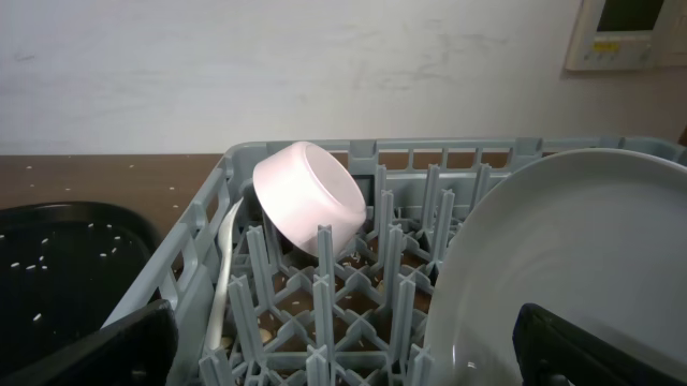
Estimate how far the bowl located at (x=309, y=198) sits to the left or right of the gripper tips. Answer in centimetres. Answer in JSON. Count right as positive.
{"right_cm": -2.7}
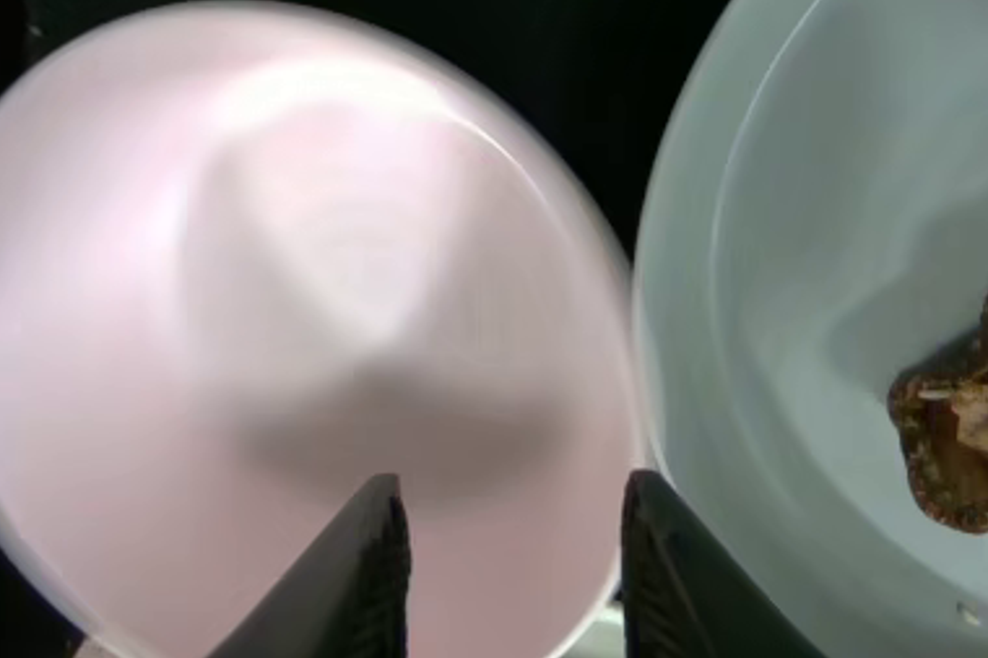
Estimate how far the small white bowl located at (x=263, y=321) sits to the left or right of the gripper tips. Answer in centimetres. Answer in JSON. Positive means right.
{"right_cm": -5.1}
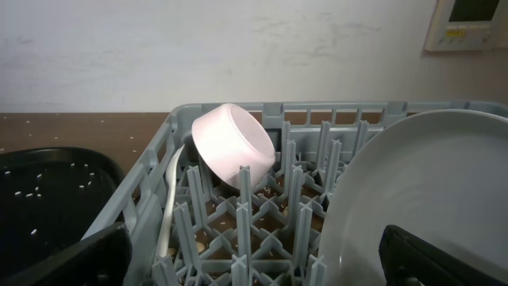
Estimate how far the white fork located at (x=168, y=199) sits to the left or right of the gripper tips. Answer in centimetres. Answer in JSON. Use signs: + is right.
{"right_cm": -10.2}
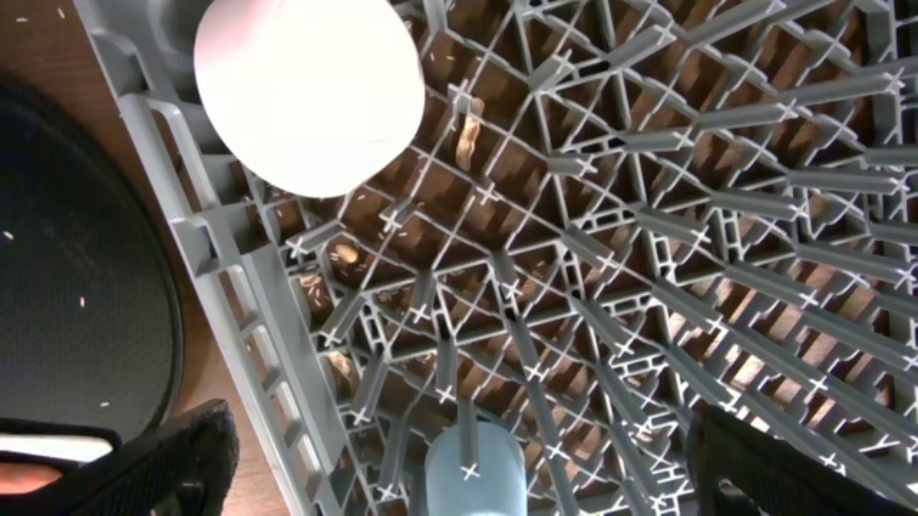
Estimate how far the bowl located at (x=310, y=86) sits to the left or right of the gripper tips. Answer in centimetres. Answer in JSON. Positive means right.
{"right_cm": -6.7}
